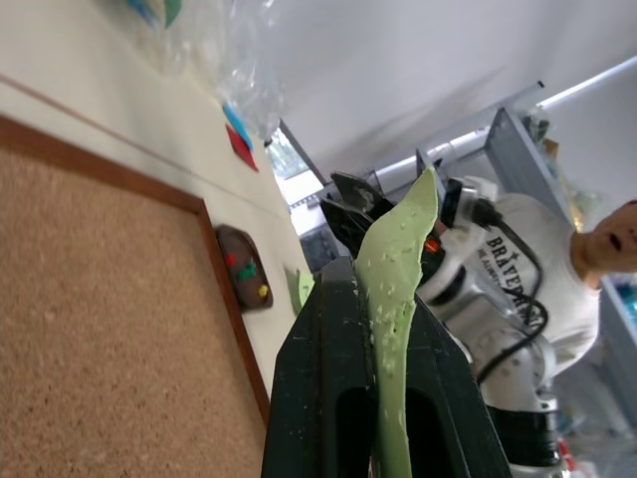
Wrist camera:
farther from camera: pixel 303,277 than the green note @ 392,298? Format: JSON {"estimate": true}
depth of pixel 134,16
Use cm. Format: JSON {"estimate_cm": 34.7}
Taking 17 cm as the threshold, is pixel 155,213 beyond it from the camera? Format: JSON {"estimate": true}
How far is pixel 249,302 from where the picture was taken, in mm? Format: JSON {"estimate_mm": 365}
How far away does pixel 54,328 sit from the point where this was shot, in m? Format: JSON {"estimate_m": 0.160}
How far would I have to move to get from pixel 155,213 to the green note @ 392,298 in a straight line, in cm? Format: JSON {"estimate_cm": 23.7}
